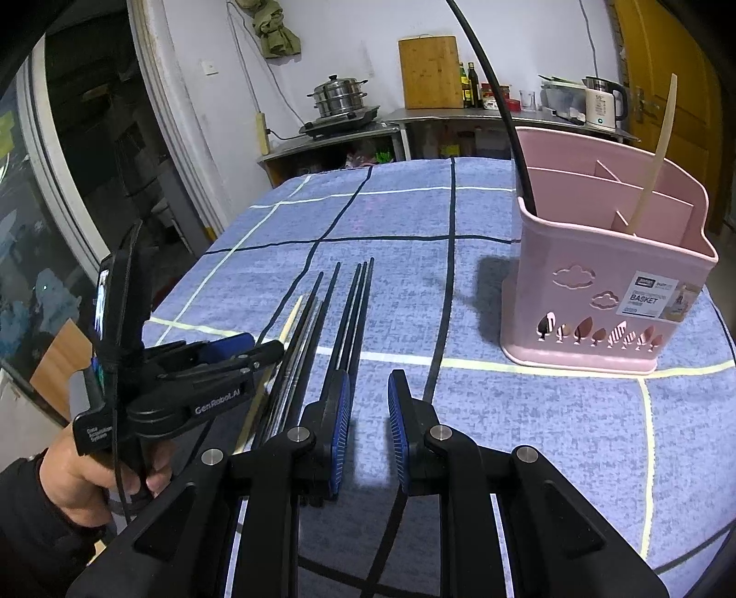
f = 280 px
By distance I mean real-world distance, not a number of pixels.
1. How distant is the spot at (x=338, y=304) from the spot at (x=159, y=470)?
21.0 centimetres
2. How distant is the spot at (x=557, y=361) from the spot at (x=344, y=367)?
15.8 centimetres
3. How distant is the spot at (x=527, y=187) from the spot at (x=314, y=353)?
19.4 centimetres
